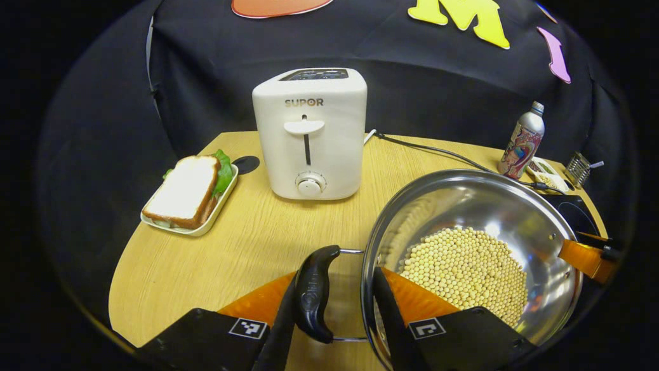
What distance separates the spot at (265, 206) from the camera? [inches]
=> 9.6 inches.
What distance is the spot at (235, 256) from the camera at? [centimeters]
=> 18.4 centimeters.
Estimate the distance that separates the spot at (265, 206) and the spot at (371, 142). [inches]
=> 9.6 inches.
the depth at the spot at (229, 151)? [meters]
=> 0.360 meters.
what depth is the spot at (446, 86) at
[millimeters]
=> 392 millimeters.
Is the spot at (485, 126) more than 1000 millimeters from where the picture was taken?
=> No.
